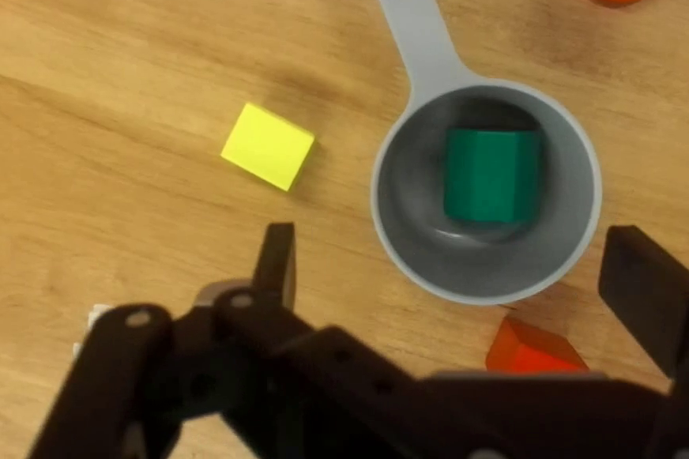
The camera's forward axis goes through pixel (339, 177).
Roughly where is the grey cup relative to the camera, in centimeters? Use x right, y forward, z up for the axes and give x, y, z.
[6.3, 25.4, -3.8]

